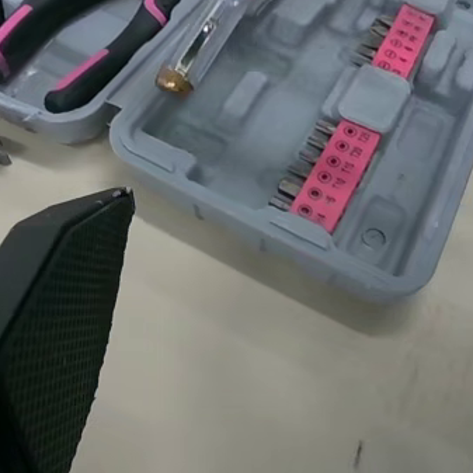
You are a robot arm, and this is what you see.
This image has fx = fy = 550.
Q: how far away is the tool case at column 216, row 148 from the camera in this shot
Measure in millimetres. Digits only.
A: 200
Q: Set the gripper width for the pink bit strip at column 329, row 187: how wide is it? Measure in millimetres. Digits only.
A: 16
